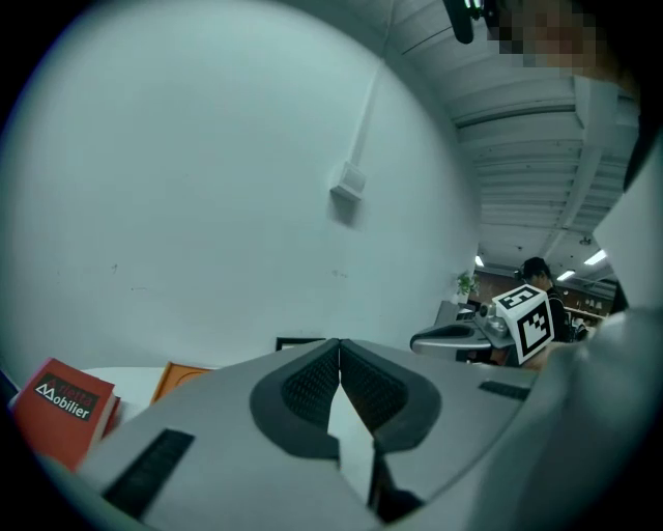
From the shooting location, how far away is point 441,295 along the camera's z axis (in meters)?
0.964

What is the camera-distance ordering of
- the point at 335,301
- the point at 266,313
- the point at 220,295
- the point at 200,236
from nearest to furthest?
the point at 200,236, the point at 220,295, the point at 266,313, the point at 335,301

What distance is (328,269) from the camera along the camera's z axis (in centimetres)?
45.9

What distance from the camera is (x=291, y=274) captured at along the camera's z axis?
15.83 inches

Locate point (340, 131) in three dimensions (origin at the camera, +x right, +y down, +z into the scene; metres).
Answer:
(0.021, -0.419, 0.403)

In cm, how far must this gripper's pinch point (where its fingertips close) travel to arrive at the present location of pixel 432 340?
14.7

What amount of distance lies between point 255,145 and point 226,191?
133 mm

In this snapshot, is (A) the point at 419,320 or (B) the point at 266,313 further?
(A) the point at 419,320

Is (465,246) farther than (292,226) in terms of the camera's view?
Yes

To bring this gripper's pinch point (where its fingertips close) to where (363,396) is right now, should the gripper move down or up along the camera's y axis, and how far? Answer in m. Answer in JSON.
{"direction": "down", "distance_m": 0.024}

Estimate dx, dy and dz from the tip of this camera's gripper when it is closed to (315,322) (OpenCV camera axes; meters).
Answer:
(-0.063, 0.123, 0.350)

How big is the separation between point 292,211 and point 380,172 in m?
0.366

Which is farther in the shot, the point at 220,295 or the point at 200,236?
the point at 220,295

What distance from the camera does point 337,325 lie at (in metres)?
0.506

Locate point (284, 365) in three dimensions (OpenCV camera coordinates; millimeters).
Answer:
(-25, 51, 69)

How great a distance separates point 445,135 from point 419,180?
71.1 centimetres

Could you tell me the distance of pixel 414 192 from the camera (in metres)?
0.635

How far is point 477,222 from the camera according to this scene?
4.469 ft

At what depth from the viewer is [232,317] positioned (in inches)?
13.22

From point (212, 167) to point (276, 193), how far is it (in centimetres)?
16.0

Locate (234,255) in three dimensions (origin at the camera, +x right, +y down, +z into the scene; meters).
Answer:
(-0.226, -0.020, 0.324)

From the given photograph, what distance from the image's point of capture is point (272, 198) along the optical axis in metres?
0.348

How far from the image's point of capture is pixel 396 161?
1.795ft

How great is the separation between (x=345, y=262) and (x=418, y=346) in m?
0.337

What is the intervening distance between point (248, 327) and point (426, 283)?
0.862 meters

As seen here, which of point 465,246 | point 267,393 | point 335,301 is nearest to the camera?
point 267,393

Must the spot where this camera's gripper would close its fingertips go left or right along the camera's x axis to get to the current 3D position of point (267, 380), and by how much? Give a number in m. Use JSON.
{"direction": "left", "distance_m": 0.036}
